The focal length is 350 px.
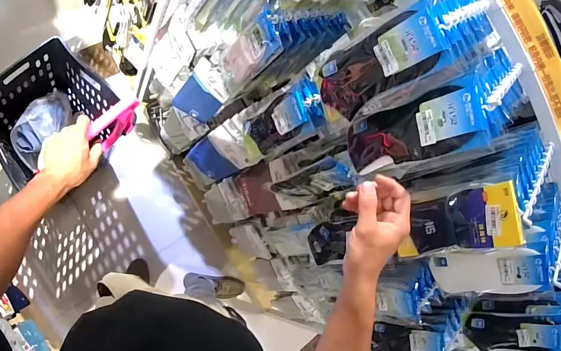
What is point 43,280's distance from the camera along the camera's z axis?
122.3 centimetres

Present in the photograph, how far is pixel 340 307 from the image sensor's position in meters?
0.43

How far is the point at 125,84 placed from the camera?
59.54 inches

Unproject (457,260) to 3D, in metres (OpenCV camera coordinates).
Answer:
(0.308, 0.147, 0.532)

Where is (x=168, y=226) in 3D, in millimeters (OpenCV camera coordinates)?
(-519, 237, 1531)

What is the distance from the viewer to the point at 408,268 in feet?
2.26

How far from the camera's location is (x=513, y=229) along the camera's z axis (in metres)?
0.39

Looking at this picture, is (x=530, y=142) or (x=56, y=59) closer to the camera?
(x=530, y=142)

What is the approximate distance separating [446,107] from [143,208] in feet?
4.47

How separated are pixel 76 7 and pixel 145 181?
1107mm

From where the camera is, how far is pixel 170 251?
5.043 ft

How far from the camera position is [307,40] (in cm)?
63.2

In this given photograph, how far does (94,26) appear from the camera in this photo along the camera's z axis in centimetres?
147.2

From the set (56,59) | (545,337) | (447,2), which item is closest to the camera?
(447,2)

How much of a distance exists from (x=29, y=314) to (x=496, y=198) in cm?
162.3

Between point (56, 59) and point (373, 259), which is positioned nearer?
point (373, 259)

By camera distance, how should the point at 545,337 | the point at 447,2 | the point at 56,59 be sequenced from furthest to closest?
the point at 56,59 > the point at 545,337 > the point at 447,2

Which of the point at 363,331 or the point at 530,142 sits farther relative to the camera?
the point at 530,142

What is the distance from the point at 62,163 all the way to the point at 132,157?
1.15m

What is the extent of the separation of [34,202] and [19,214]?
0.102ft

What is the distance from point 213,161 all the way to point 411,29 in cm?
67.8

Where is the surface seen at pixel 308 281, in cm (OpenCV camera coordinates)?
(8.7, 32.3, 102.6)

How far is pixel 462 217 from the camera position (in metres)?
0.47
